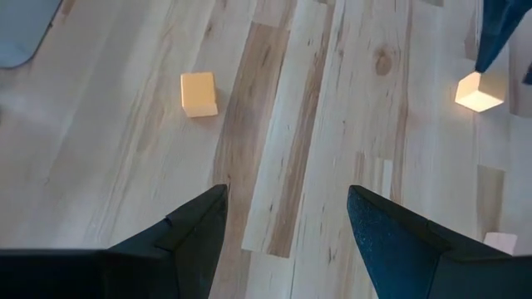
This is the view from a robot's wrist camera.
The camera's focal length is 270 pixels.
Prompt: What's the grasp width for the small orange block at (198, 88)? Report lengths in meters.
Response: It measures about 0.030 m.

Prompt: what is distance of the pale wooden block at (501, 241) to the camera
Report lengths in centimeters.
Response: 24.4 cm.

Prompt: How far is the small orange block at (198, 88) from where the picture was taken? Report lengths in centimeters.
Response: Close to 23.3 cm.

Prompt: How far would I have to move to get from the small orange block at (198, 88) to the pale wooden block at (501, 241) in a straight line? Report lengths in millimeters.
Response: About 306 mm, straight-line.

